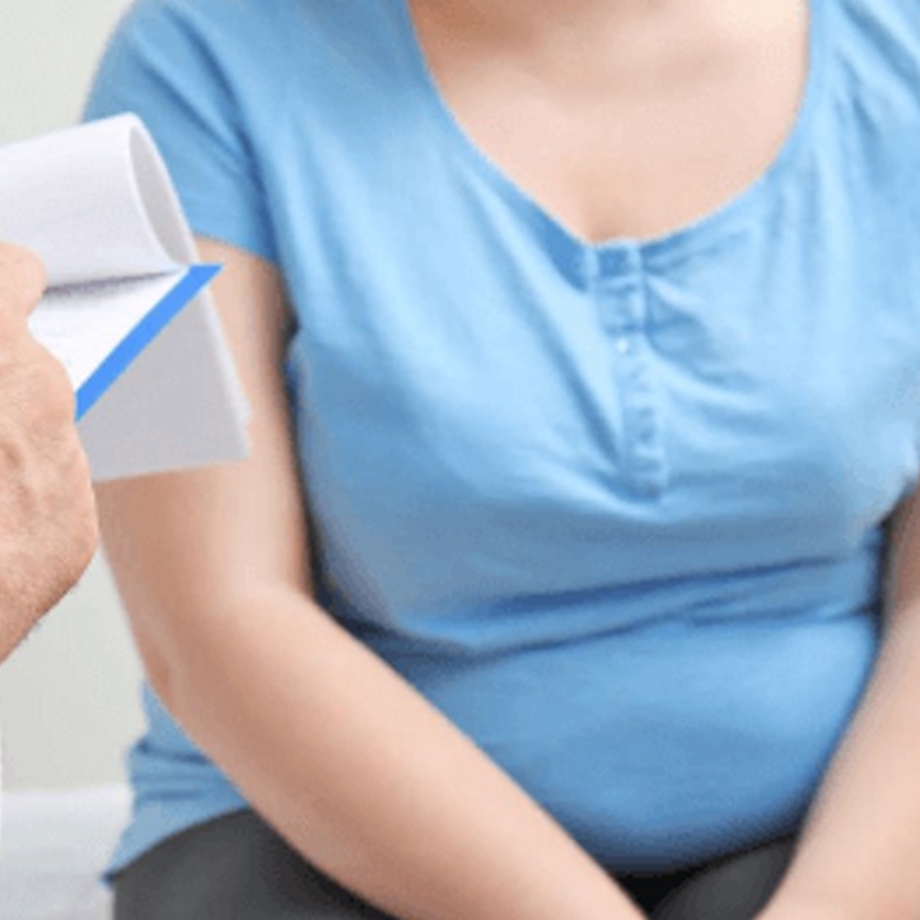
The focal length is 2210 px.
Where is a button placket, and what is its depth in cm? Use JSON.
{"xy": [632, 367], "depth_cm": 101.0}
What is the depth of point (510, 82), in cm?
104.5
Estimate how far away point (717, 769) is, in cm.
100.1
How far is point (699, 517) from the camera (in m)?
1.004
